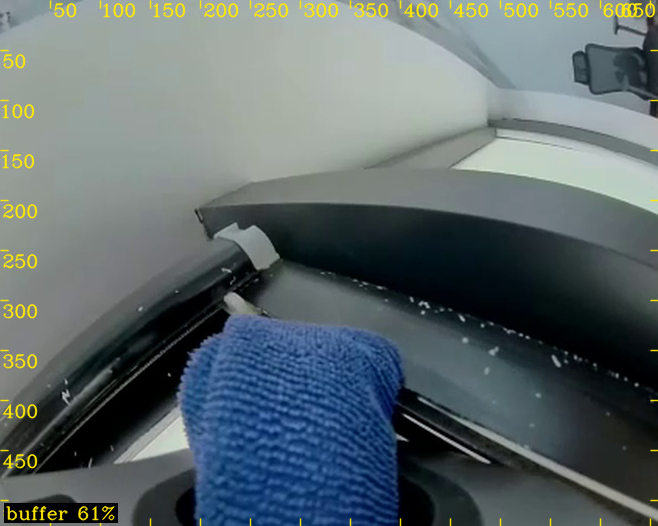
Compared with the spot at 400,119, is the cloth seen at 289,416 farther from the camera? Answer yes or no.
No
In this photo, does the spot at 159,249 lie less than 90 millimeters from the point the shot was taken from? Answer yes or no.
No
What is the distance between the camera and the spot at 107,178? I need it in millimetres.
157 millimeters
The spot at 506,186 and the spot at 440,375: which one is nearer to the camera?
The spot at 440,375
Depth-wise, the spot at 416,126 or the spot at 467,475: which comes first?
The spot at 467,475
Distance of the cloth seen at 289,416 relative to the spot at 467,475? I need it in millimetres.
63 millimeters
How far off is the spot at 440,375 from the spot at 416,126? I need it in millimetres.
640 millimeters
